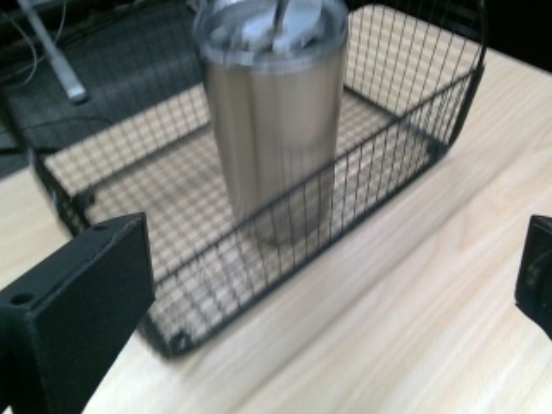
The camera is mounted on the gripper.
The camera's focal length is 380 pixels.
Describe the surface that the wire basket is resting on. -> It rests on a light wood-grain tabletop.
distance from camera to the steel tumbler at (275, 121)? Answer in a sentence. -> The z-distance from the camera to the steel tumbler at (275, 121) is 225 millimetres.
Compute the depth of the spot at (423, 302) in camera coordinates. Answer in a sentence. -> From the lens, the spot at (423, 302) is about 279 millimetres away.
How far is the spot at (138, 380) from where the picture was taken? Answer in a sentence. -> The depth at the spot at (138, 380) is 264 millimetres.
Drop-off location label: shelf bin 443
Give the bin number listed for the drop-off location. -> Bin 443
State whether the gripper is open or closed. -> The gripper is open.
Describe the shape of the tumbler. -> Tall, tapered cylinder
